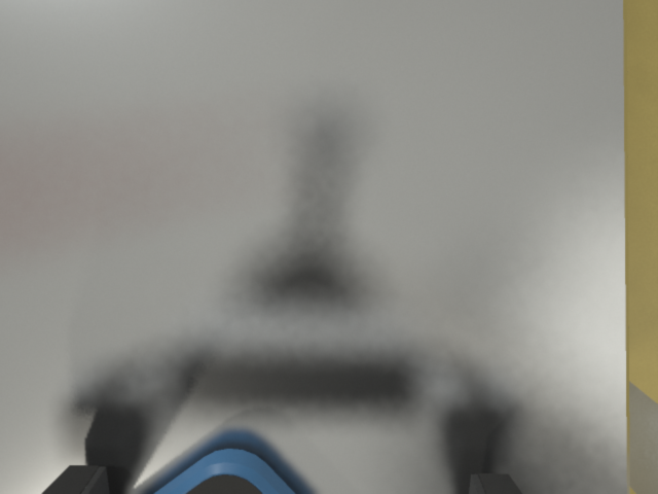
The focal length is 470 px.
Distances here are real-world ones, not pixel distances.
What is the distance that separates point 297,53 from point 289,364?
0.228 ft

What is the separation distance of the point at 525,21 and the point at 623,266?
0.058m

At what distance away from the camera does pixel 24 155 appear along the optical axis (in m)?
0.100

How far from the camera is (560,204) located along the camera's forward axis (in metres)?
0.102

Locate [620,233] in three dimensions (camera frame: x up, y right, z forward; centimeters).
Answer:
(0.3, 6.5, 10.4)

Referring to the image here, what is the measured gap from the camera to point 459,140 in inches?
3.90

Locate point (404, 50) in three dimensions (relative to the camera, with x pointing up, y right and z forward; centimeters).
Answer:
(4.0, 1.5, 9.5)

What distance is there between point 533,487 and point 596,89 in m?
0.097

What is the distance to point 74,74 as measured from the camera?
0.315 ft

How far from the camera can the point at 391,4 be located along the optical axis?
0.093 metres

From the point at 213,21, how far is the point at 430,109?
4.8 centimetres

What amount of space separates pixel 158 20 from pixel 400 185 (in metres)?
0.060

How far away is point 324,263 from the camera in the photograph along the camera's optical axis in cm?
10.5

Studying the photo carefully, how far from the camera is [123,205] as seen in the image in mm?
102

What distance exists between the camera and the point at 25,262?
0.105m

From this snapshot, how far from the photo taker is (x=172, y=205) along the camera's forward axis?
0.102 metres

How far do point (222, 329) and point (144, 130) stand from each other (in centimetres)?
4.7

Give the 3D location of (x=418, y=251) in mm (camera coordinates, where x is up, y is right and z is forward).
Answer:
(-1, 20, 105)
